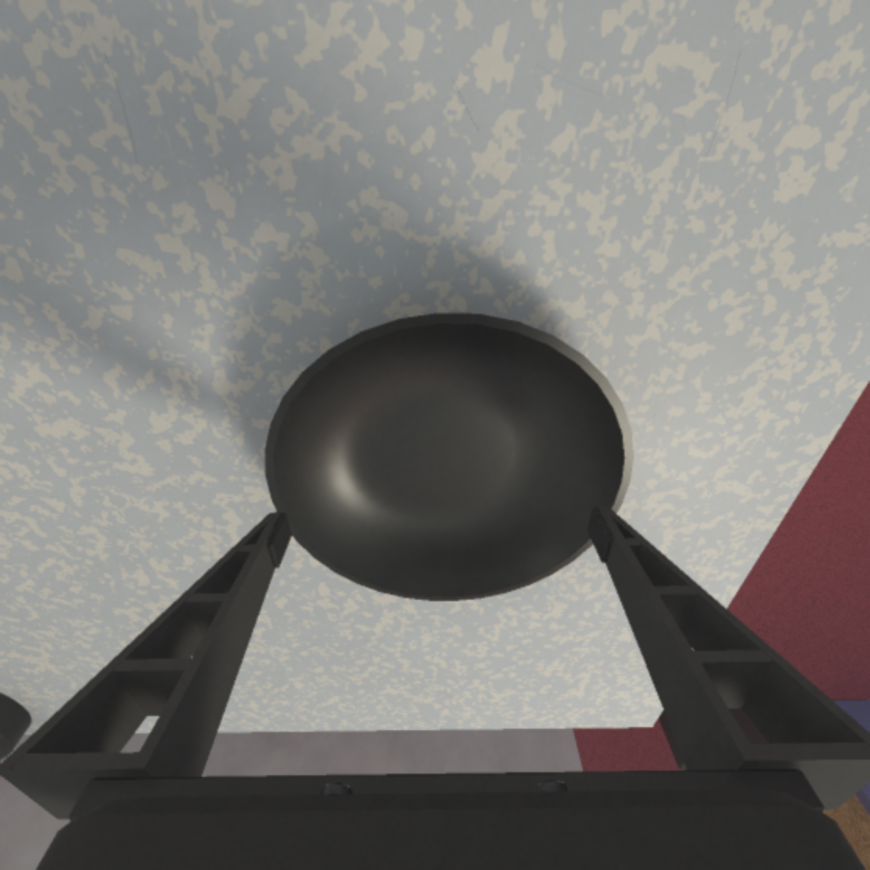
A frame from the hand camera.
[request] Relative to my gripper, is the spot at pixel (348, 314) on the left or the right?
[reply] left
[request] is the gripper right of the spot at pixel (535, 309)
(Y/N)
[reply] N
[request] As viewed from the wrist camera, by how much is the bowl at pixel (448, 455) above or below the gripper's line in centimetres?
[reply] up by 0.3 cm
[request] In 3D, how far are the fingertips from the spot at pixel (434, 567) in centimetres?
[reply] approx. 5.8 cm
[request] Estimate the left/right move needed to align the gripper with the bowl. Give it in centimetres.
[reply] right by 0.4 cm
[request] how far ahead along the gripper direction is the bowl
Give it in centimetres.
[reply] approx. 3.5 cm
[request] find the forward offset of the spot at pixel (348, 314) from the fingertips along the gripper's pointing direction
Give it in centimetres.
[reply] approx. 3.6 cm
